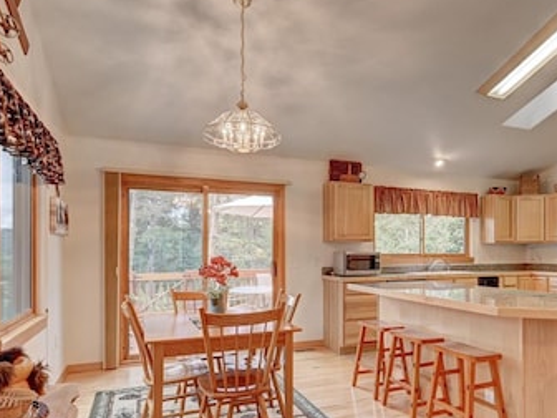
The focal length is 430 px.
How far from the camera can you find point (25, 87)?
10.0ft

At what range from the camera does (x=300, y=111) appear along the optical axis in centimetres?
441

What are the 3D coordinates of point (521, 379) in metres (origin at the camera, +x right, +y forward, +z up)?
(1.45, 2.28, -1.01)

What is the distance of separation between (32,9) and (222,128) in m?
1.43

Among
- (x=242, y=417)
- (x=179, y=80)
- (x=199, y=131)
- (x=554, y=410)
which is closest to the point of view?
(x=554, y=410)

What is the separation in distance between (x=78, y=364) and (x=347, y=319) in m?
2.77

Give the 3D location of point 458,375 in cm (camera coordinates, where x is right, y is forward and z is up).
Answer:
(132, 285, -122)

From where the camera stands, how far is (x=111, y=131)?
4.68 m

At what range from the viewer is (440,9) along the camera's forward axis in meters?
3.10

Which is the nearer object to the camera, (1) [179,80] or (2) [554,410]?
(2) [554,410]

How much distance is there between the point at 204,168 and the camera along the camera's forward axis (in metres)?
5.02

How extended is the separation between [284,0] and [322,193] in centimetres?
267

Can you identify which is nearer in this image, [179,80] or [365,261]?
[179,80]

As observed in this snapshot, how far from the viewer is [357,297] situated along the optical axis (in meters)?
4.86

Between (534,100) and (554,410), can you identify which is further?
(534,100)

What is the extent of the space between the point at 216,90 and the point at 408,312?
8.49 feet

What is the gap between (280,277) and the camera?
5107 mm

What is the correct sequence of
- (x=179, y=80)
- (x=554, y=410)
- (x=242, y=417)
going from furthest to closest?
(x=179, y=80), (x=242, y=417), (x=554, y=410)

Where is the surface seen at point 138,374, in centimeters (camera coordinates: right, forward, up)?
(-133, 435, -164)

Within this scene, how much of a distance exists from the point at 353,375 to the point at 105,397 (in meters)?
2.08

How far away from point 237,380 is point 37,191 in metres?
2.20

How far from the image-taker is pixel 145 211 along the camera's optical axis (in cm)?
488

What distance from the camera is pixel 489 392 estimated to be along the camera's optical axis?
101 inches
